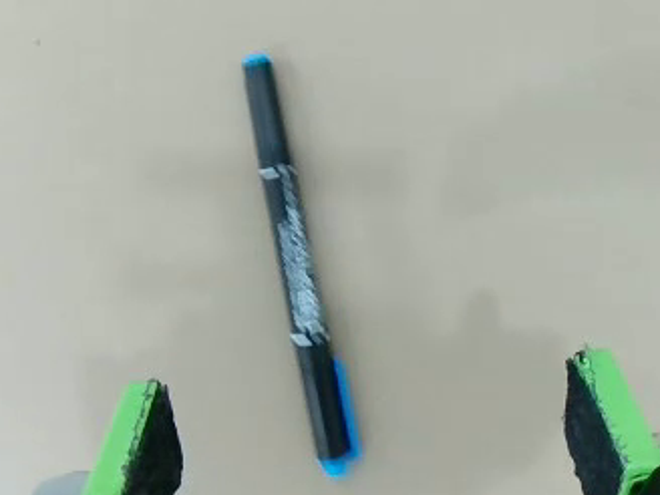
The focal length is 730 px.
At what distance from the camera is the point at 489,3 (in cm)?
21.1

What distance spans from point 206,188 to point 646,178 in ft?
0.456

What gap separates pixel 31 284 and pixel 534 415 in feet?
0.576

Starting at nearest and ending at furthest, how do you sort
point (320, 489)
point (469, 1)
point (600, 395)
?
point (600, 395)
point (469, 1)
point (320, 489)

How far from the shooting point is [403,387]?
23.1cm

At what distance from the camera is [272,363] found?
0.769ft

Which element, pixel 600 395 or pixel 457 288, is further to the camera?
pixel 457 288

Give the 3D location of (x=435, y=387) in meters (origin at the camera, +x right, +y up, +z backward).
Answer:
(0.034, -0.045, -0.229)

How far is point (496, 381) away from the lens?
22.7 centimetres

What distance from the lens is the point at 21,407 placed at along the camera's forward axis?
0.815 ft

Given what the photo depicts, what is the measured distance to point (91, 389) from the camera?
0.244 meters

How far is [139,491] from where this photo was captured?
0.390 ft

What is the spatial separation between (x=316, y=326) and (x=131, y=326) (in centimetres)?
6.5

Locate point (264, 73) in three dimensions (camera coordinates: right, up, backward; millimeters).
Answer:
(-20, 52, -214)

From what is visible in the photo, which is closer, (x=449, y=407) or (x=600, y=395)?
(x=600, y=395)

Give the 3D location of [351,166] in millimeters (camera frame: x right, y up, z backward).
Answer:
(6, 25, -223)

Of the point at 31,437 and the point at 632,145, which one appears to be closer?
the point at 632,145

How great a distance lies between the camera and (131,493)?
0.115 m

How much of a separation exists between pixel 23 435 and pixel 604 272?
8.34 inches

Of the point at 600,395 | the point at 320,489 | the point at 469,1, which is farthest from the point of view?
the point at 320,489

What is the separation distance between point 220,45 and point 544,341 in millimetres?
139

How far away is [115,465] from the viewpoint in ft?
0.383

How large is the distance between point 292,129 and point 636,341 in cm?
12.9
